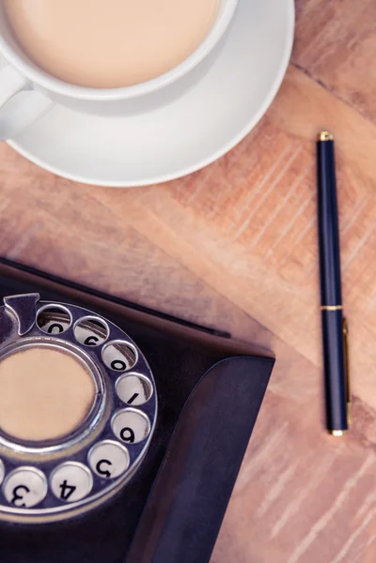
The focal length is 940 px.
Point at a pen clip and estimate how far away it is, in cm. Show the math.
Pixel: (347, 370)
Opposite edges: (344, 318), (349, 425)
Apparent span = sqrt((349 - 344)^2 + (425 - 318)^2) = 107 px
Physical span: about 4.7 cm
Depth = focal length * physical span / apparent span = 940 * 4.7 / 107 = 41.3 cm
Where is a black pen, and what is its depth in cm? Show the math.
Pixel: (332, 295)
Opposite edges: (323, 131), (340, 435)
Apparent span = sqrt((340 - 323)^2 + (435 - 131)^2) = 304 px
Physical span: about 13.4 cm
Depth = focal length * physical span / apparent span = 940 * 13.4 / 304 = 41.4 cm
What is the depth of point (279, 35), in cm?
38.3
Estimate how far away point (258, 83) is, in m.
0.384
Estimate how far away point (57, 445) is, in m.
0.340
